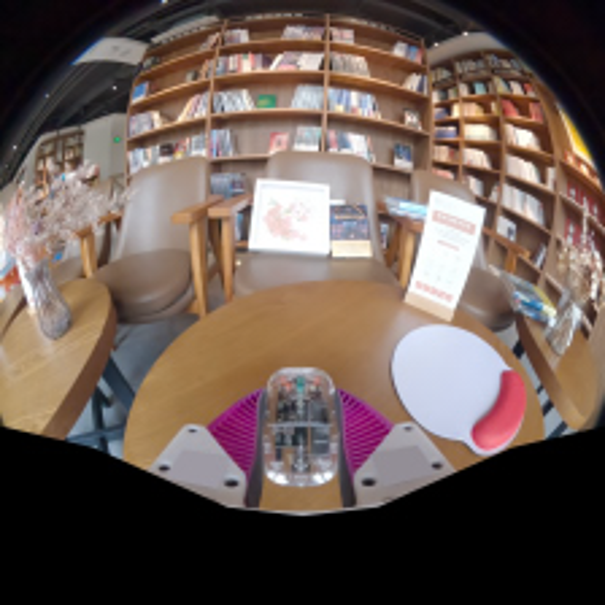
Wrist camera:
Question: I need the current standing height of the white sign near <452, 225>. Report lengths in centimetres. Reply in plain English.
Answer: It's 20.7cm tall.

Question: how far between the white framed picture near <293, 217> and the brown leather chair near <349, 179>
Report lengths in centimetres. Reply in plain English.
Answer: roughly 30.4cm

